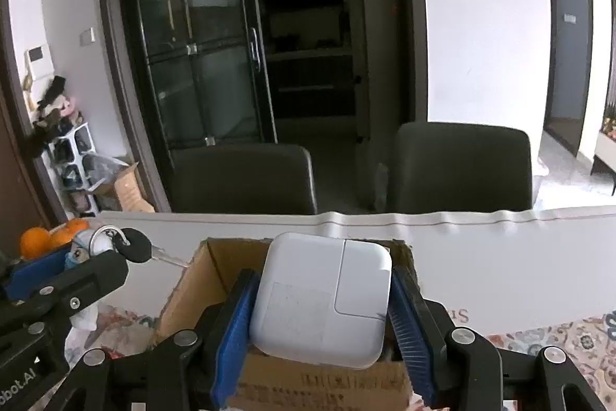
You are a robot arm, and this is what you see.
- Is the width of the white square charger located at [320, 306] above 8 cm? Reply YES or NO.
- NO.
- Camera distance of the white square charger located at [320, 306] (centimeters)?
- Approx. 9.8 cm.
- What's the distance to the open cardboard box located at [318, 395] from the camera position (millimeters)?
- Approx. 244 mm.
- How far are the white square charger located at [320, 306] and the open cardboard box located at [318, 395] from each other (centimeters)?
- Approx. 20.4 cm.
